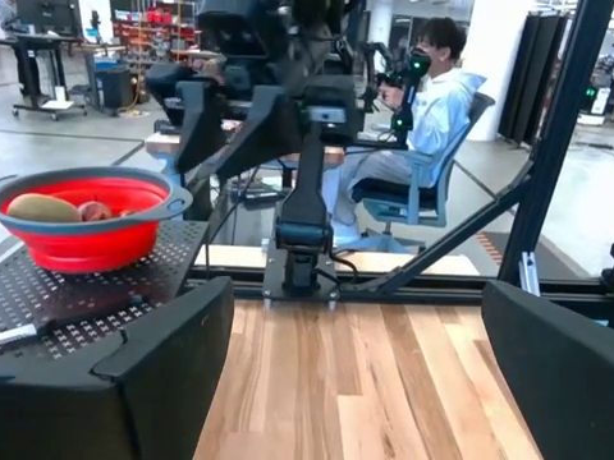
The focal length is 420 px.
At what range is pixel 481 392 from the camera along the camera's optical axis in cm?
53.3

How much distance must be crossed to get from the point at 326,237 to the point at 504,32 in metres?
5.460

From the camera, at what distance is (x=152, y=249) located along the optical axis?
1.777 feet

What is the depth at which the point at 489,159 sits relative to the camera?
5052mm

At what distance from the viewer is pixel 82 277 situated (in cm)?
47.7

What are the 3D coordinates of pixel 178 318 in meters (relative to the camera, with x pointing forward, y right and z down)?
(0.082, -0.025, 0.017)

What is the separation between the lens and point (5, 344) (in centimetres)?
37.3

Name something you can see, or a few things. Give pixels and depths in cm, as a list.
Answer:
- red bowl (79, 249): 44.9 cm

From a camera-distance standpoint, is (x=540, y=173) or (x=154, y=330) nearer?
(x=154, y=330)

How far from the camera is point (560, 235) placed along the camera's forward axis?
3.073 meters

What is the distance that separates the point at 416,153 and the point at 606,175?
161.35 inches

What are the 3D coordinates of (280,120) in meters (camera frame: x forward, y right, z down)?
(0.313, -0.019, -0.082)

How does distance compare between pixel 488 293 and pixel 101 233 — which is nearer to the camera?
pixel 488 293

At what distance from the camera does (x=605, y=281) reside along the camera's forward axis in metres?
0.764

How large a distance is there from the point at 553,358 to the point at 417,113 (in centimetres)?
183.7

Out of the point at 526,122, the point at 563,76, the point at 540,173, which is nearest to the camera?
the point at 563,76

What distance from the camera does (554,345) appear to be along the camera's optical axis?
77mm

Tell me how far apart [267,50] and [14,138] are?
17.192ft
